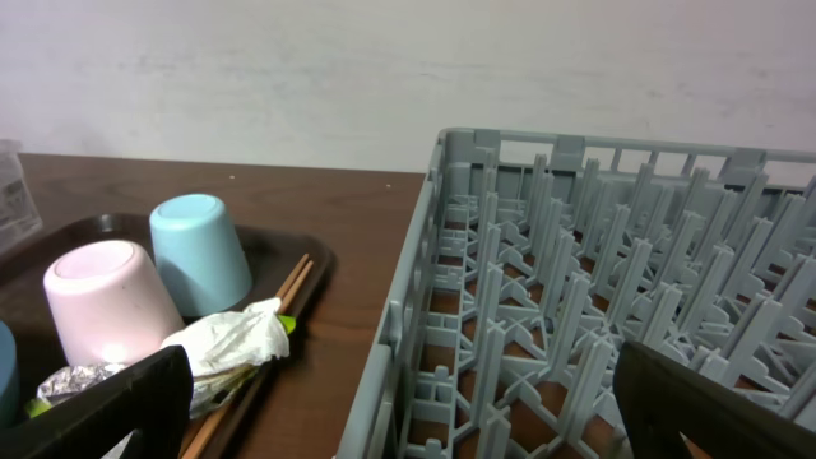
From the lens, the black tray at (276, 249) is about 42.8 cm away.
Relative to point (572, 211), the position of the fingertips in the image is lower.
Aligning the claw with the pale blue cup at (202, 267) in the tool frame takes 16.0 cm to the left and 9.1 cm down.
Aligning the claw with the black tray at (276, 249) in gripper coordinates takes 13.5 cm to the left and 12.7 cm down.
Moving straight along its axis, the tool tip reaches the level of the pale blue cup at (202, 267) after 20.9 cm.
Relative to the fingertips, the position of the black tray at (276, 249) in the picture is higher.
